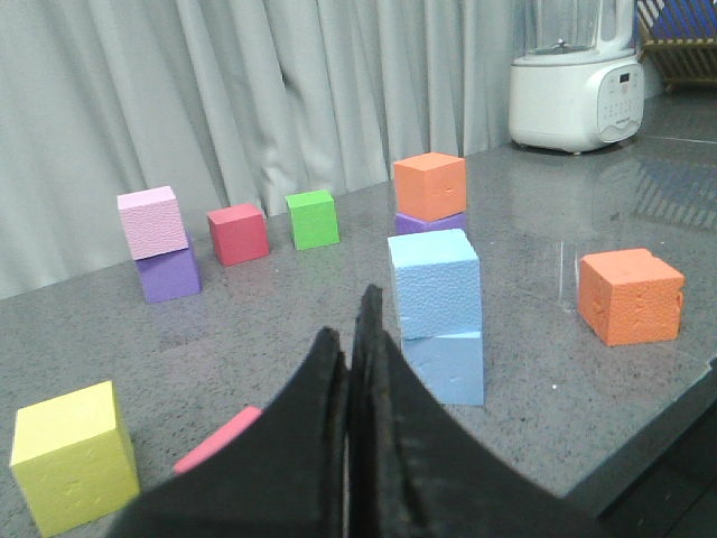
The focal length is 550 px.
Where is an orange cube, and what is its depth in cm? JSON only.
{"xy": [631, 296], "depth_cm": 45.1}
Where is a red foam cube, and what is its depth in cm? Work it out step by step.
Location: (238, 226)
Edges: (233, 207), (245, 260)
Apparent size = √((245 - 233)² + (260 - 207)²) = 54 px
True size ≈ 7.4 cm
Distance from the camera = focal length × true size / apparent size = 550 × 7.4 / 54 = 75.4 cm
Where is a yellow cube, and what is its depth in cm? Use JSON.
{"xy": [73, 467], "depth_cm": 34.1}
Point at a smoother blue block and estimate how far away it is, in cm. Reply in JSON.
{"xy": [446, 363], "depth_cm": 41.2}
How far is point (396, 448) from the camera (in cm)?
7.4
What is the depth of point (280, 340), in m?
0.54
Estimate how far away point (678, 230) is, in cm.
66.5
